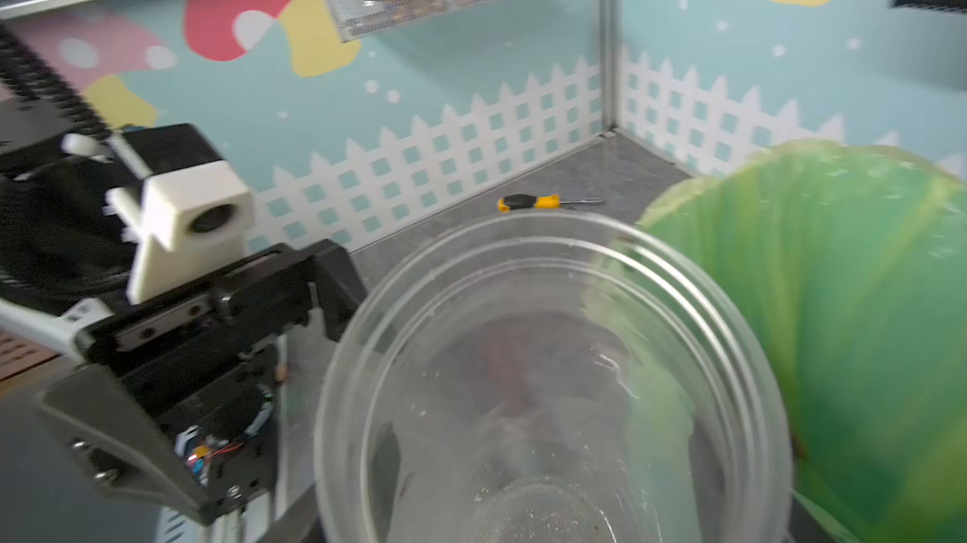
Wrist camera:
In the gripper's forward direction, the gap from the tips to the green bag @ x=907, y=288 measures 14.6 cm.
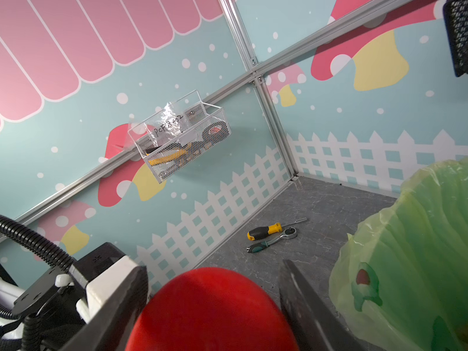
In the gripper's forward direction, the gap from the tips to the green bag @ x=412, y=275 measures 6.1 cm.
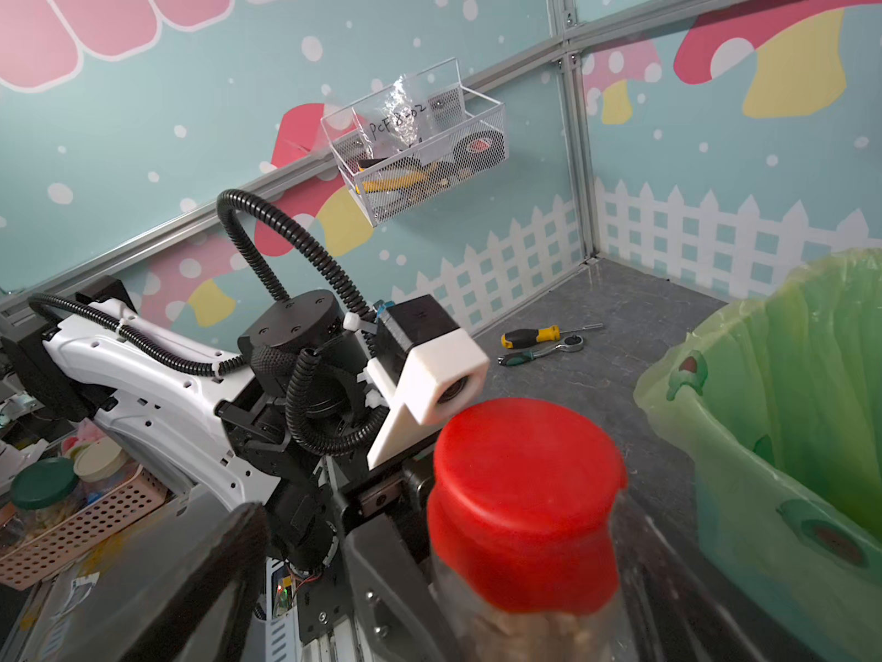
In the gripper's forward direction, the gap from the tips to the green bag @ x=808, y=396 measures 17.7 cm.
